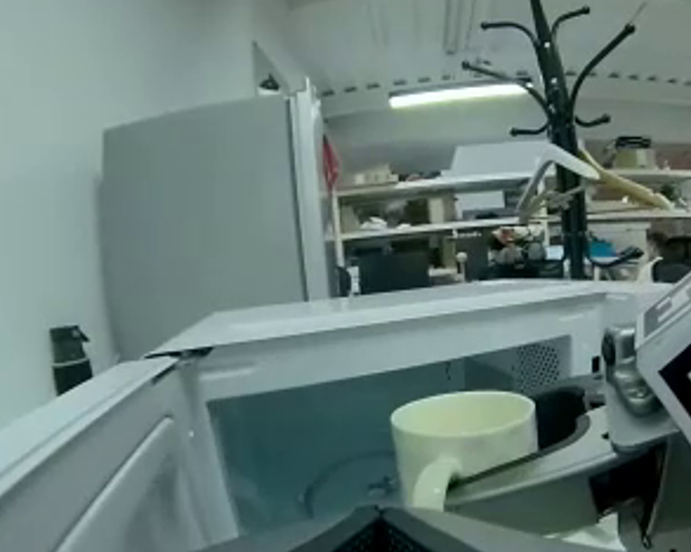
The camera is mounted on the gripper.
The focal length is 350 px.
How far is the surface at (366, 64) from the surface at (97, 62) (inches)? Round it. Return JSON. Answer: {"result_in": 102}
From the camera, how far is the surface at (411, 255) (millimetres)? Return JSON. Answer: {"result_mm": 3098}
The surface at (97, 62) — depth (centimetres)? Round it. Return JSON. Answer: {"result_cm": 87}
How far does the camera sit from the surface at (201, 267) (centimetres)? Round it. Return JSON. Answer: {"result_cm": 80}
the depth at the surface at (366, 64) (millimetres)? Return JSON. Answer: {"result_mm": 2963}
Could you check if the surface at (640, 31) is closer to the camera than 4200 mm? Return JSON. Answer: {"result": true}
